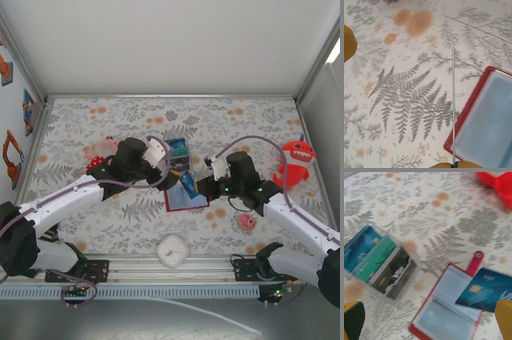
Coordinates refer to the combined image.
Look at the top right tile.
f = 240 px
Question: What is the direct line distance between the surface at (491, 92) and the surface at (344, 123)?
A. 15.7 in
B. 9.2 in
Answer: B.

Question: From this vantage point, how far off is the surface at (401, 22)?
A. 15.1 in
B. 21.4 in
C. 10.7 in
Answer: A.

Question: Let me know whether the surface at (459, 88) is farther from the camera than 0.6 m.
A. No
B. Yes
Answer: A.

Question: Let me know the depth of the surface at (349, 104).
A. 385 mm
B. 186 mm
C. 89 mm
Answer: A.

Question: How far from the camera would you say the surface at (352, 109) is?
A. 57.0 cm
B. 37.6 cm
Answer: B.

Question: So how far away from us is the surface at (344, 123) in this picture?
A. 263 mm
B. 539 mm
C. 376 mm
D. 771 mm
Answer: C.

